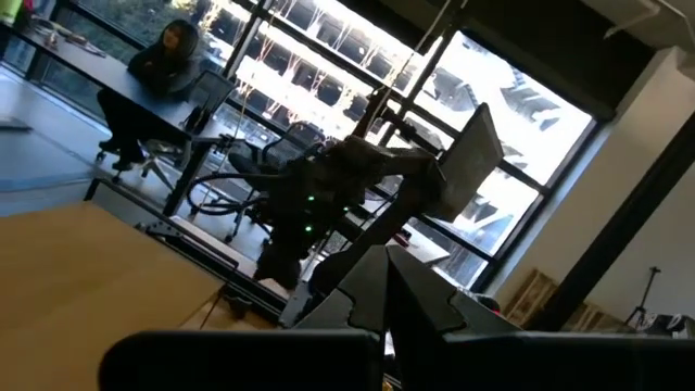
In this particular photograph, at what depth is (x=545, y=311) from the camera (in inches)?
25.38

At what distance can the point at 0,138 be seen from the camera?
2235mm

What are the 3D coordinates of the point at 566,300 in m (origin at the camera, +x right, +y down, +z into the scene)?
(0.387, 0.182, 0.625)

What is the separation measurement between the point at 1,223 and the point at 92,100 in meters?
3.635

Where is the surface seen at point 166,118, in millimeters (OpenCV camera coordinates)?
(-931, -405, 1767)

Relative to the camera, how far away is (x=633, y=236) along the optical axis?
593 millimetres

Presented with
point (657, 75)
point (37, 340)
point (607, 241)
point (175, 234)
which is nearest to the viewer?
point (37, 340)

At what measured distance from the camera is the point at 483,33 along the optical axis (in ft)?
9.987

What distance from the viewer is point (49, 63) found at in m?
3.156

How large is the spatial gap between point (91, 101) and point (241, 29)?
1.522m

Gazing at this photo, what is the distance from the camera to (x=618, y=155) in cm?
306.4

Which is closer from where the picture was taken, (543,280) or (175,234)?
(175,234)

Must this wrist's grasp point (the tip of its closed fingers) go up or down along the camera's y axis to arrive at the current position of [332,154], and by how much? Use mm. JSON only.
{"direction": "up", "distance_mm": 82}

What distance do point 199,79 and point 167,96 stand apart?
0.583m

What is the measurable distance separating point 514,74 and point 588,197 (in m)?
1.294

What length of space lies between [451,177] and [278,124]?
2566mm

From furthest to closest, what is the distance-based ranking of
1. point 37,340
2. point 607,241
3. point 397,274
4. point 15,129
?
point 15,129
point 607,241
point 37,340
point 397,274

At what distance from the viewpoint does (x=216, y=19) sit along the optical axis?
3.215m

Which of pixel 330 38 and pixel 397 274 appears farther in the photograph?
pixel 330 38

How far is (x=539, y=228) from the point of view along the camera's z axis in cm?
322.1

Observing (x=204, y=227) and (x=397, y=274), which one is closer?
(x=397, y=274)

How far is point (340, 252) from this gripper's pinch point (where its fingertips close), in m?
0.570

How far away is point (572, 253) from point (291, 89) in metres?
3.028

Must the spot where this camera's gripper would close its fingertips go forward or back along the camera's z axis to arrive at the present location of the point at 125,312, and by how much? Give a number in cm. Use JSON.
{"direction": "forward", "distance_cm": 20.1}

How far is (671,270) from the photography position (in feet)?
10.537

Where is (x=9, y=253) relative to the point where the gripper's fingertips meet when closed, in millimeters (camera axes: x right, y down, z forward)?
(-302, 28, 188)

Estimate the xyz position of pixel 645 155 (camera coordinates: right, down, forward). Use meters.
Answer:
(2.583, -0.379, 3.046)
